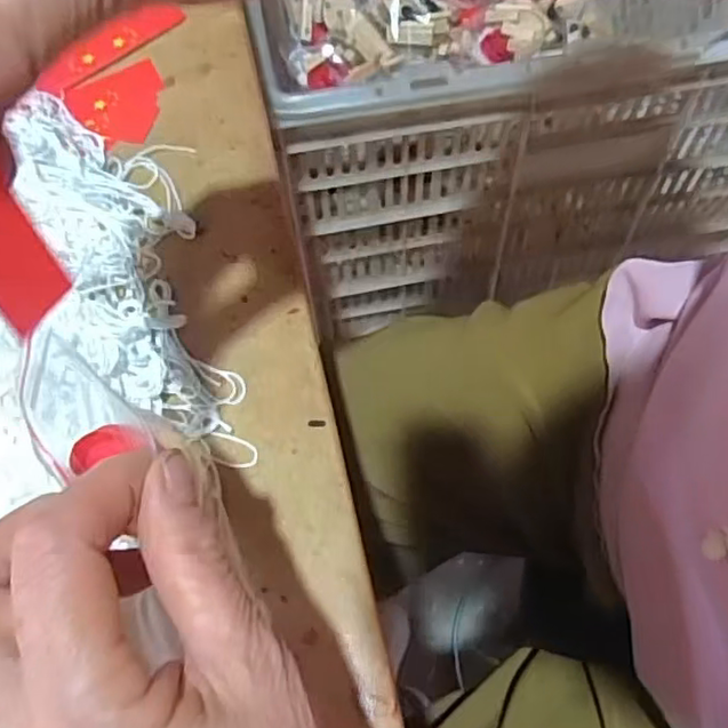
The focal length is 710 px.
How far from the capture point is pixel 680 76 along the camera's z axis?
55.2cm

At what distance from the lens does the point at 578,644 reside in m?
0.530

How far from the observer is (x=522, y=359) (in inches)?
17.78

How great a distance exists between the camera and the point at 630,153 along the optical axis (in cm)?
62.5

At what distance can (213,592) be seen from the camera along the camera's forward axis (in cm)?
17.9

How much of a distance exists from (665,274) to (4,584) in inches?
16.35

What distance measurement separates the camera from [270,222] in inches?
14.51

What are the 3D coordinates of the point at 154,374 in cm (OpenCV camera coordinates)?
(-9.5, 0.6, 32.7)

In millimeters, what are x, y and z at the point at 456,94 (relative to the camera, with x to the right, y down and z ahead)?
(66, -189, 529)

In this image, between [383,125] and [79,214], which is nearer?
[79,214]

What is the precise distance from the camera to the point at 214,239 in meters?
0.366

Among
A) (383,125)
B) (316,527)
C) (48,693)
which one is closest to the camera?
(48,693)

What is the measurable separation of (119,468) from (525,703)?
312mm

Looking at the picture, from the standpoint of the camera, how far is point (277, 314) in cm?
34.6

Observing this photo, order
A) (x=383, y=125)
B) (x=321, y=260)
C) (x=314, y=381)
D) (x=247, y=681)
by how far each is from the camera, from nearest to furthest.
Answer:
1. (x=247, y=681)
2. (x=314, y=381)
3. (x=383, y=125)
4. (x=321, y=260)

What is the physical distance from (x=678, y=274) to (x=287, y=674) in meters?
0.384

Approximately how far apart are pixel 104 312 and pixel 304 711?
8.60 inches

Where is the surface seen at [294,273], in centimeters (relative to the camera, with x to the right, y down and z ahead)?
(-3.5, -4.3, 36.0)

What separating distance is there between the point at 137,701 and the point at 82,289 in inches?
8.91

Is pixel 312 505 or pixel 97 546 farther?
pixel 312 505

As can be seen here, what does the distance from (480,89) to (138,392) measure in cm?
34.8

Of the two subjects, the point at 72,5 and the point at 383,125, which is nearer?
the point at 72,5

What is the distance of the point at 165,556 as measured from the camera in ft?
0.593
